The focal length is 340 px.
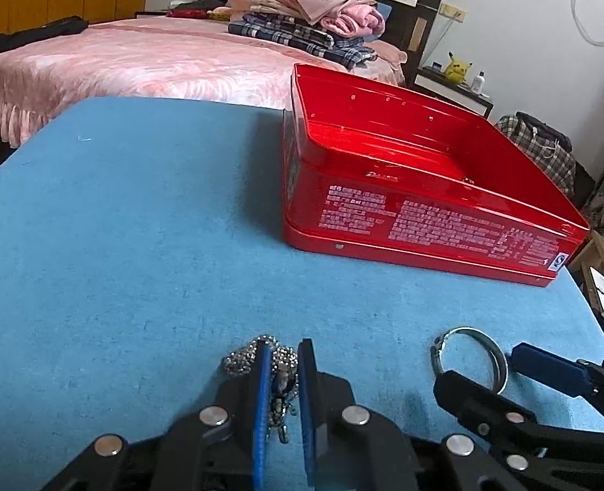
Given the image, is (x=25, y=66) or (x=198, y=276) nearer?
(x=198, y=276)

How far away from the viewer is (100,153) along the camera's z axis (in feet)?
0.799

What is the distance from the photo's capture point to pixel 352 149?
348 millimetres

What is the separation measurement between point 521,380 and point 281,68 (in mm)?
922

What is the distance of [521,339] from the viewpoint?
189 mm

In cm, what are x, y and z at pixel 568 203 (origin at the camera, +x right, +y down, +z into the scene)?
(23.8, -4.2, 23.2)

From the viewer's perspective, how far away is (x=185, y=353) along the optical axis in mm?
136

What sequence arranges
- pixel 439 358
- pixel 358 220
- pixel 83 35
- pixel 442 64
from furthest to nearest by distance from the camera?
pixel 442 64
pixel 83 35
pixel 358 220
pixel 439 358

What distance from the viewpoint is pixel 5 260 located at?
0.467ft

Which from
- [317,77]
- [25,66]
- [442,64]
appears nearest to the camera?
[317,77]

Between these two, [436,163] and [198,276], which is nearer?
[198,276]

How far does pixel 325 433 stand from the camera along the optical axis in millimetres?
70

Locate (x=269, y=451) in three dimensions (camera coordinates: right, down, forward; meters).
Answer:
(-0.012, 0.079, 0.113)

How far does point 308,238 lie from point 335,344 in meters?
0.066

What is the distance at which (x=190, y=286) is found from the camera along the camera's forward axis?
16.5cm

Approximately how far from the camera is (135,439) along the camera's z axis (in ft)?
0.334

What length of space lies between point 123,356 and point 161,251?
0.068 meters

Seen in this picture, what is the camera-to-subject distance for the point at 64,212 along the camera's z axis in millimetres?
183

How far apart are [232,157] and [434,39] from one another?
2.276m

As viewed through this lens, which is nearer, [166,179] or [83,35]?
[166,179]

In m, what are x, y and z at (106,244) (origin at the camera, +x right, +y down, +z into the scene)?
(-0.111, -0.002, 0.172)

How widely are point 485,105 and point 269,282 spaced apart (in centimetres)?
198.8

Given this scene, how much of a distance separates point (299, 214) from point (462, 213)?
3.86 inches
